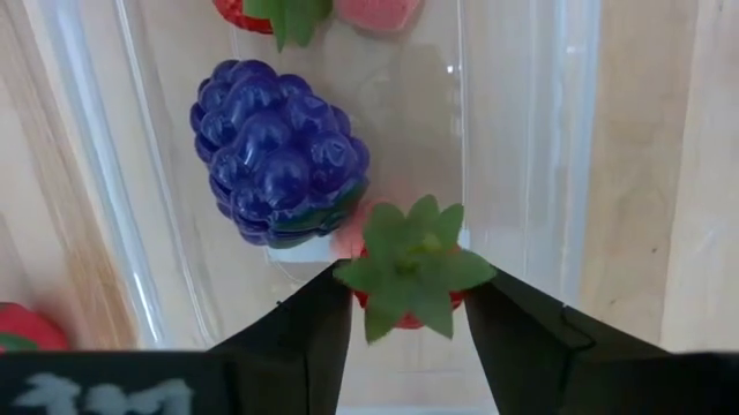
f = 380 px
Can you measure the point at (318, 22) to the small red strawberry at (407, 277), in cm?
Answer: about 8.4 cm
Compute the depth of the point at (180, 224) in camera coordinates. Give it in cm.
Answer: about 16.1 cm
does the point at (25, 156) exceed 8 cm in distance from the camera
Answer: yes
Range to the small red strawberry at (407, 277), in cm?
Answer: about 9.2 cm
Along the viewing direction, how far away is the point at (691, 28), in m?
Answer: about 0.118 m
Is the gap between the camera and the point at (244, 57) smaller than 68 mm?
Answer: no
